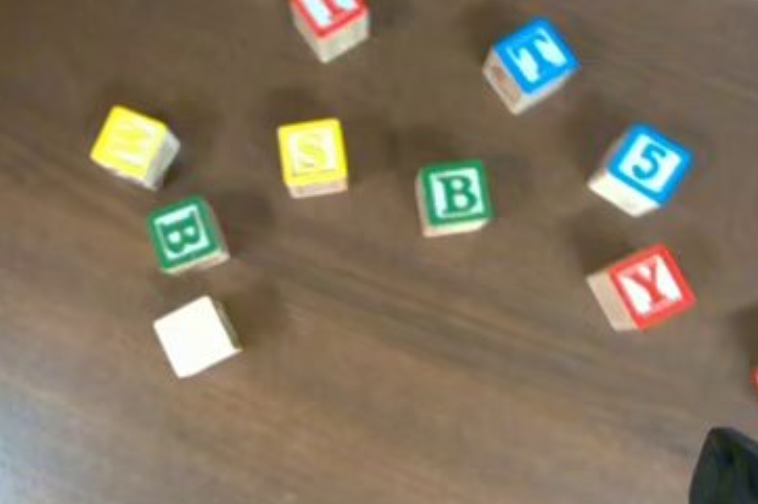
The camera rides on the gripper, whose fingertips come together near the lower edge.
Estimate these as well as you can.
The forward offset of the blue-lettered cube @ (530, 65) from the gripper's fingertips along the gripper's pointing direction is 26.9 cm.
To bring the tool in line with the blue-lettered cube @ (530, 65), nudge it right.
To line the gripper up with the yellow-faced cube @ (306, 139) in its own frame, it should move 0.4 cm to the left and 3.0 cm down.
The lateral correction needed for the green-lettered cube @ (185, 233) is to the left.
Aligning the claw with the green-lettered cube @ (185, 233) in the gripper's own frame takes 6.4 cm to the left and 7.0 cm down.
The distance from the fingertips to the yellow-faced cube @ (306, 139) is 25.7 cm.
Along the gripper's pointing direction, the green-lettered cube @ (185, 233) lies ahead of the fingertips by 23.2 cm.
